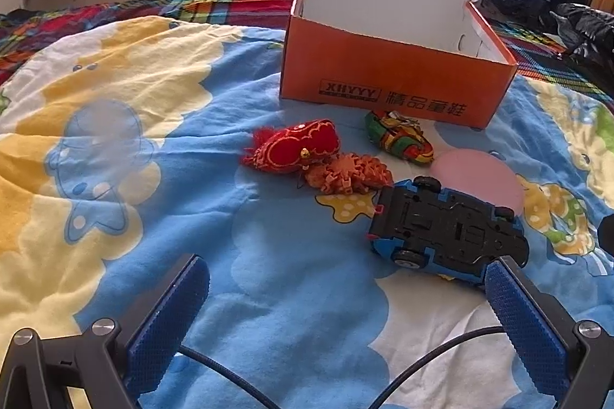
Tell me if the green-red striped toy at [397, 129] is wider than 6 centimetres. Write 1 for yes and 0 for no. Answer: 0
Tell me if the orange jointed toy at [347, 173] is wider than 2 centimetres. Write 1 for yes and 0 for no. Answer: 1
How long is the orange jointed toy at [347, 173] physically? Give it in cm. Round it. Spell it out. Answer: Seven centimetres.
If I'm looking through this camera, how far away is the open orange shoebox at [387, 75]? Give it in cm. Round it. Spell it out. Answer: Thirty centimetres.
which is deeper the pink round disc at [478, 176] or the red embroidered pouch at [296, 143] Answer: The pink round disc.
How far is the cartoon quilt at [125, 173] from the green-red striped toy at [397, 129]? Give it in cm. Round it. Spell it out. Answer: Twenty-three centimetres.
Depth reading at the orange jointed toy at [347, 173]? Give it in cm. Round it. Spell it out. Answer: Twenty-four centimetres.
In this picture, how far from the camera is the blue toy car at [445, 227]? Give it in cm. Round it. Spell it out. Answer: Twenty-one centimetres.
